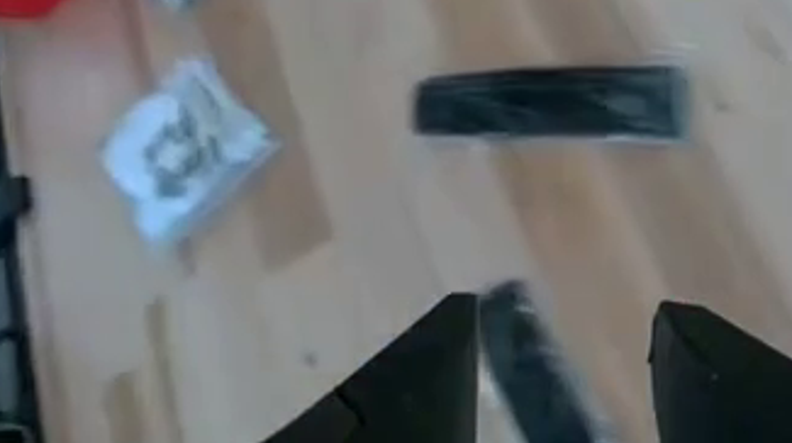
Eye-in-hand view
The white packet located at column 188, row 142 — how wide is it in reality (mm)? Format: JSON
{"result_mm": 79}
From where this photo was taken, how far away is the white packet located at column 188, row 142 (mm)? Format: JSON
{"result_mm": 415}
